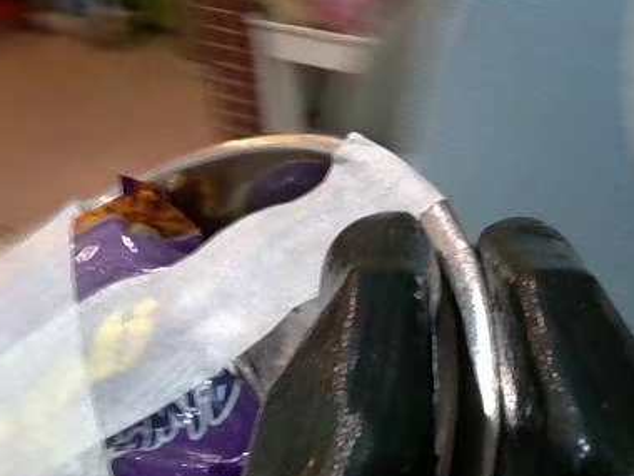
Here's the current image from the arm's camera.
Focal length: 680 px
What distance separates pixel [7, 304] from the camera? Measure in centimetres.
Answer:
Approximately 15.1 cm.
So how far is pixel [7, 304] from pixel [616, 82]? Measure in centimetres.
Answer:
Approximately 41.1 cm.
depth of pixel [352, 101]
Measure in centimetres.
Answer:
Approximately 65.8 cm.
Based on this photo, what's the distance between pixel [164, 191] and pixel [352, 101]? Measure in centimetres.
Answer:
Approximately 51.3 cm.
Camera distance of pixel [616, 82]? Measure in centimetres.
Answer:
Approximately 43.6 cm.
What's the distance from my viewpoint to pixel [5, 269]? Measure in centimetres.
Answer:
Approximately 16.0 cm.
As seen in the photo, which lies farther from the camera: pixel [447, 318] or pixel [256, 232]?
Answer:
Pixel [256, 232].
